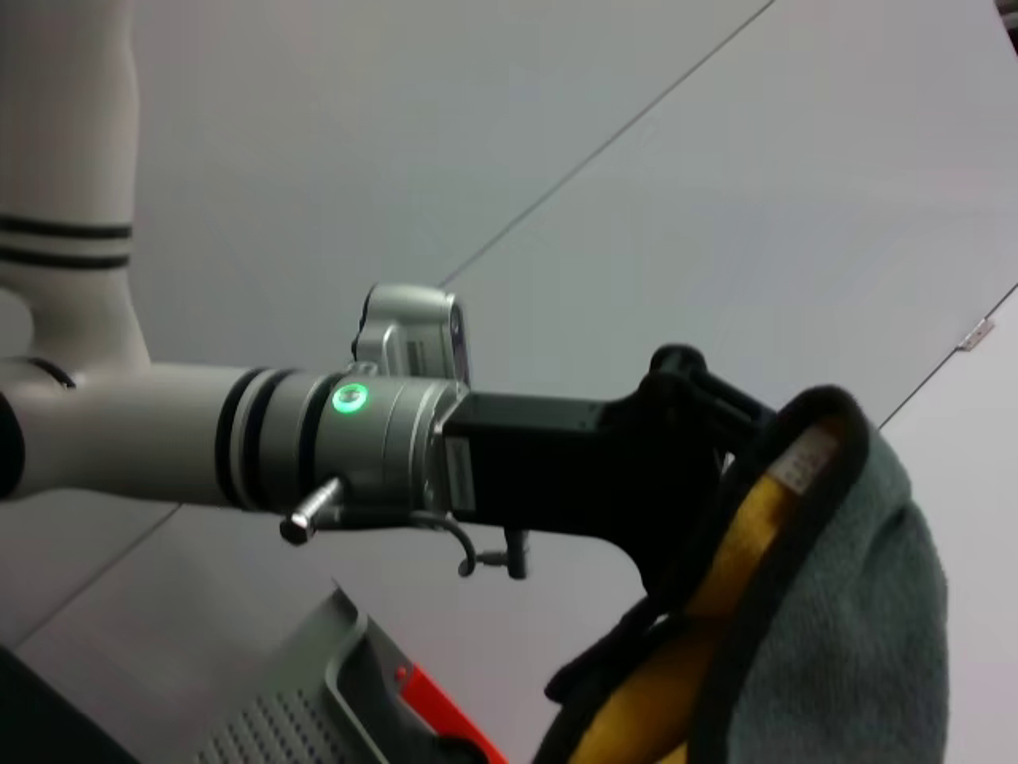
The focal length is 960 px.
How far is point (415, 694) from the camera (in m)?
0.671
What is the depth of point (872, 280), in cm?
92.8
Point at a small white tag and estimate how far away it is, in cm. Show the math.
Position in the image: (807, 454)
Edges: (784, 483), (824, 430)
Span in the image = √((824 − 784)² + (483 − 430)²) = 66 px
Physical span ≈ 1.9 cm
Distance = focal length × physical span / span in the image = 960 × 1.9 / 66 = 27.6 cm
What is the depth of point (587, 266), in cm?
77.8
